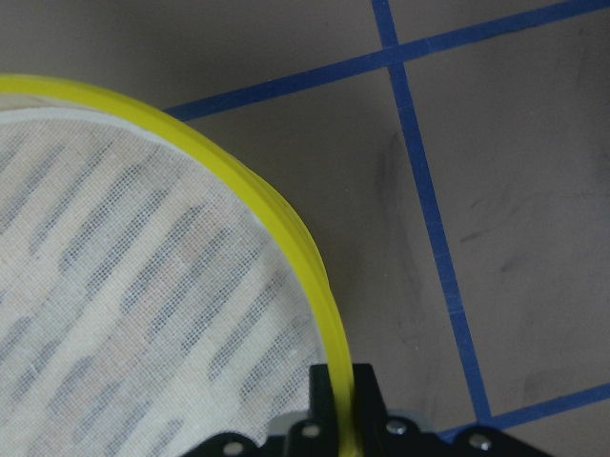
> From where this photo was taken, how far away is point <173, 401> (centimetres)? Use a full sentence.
The camera depth at point <173, 401> is 17 centimetres.
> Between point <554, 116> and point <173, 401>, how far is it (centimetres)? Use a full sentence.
The distance of point <173, 401> from point <554, 116> is about 26 centimetres.
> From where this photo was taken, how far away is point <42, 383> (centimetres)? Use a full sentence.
Seen from the camera, point <42, 383> lies at a depth of 17 centimetres.
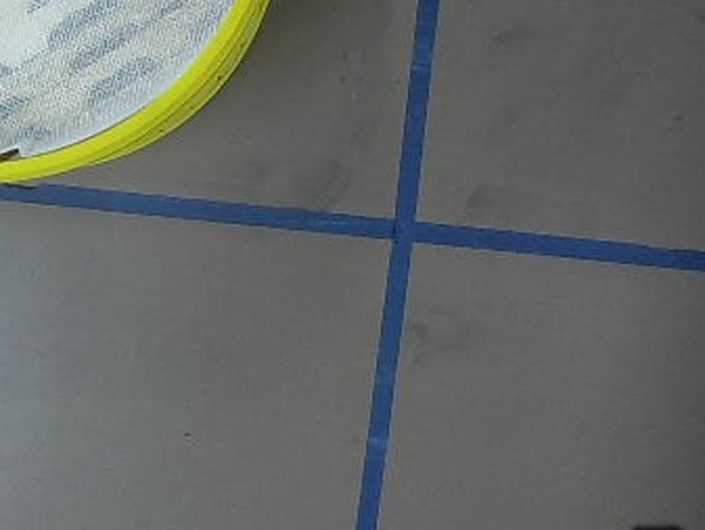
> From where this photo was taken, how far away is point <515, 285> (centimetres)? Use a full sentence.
The camera depth at point <515, 285> is 48 centimetres.
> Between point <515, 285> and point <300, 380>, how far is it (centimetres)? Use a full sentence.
The distance of point <300, 380> from point <515, 285> is about 11 centimetres.
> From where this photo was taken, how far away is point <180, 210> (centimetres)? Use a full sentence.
Seen from the camera, point <180, 210> lies at a depth of 46 centimetres.
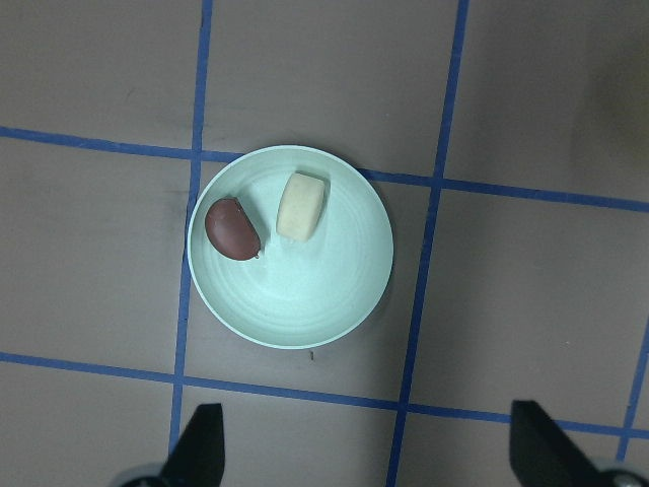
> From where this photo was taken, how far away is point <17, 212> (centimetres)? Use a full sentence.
The camera depth at point <17, 212> is 48 centimetres.
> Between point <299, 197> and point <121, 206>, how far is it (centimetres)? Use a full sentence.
The distance of point <121, 206> from point <299, 197> is about 19 centimetres.
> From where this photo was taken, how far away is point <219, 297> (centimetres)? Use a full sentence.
Seen from the camera, point <219, 297> lies at a depth of 48 centimetres.
